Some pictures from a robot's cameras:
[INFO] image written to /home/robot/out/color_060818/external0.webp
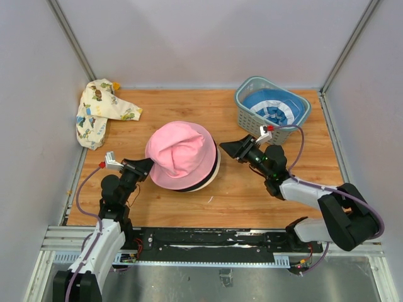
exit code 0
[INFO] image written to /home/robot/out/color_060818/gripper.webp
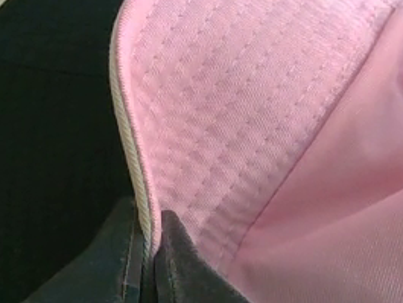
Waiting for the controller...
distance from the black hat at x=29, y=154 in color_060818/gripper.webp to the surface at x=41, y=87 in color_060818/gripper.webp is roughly 0.020 m
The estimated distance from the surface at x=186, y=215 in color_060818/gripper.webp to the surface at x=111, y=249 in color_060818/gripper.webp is 0.056 m.
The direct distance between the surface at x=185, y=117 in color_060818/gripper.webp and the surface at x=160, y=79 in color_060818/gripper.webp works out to 0.014 m.
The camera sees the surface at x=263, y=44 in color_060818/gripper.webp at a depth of 0.178 m.
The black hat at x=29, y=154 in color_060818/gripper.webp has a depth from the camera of 0.161 m.
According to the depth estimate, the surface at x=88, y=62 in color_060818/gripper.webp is 0.172 m from the camera.
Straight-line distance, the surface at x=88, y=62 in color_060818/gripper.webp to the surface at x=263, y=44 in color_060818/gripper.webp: 0.052 m.
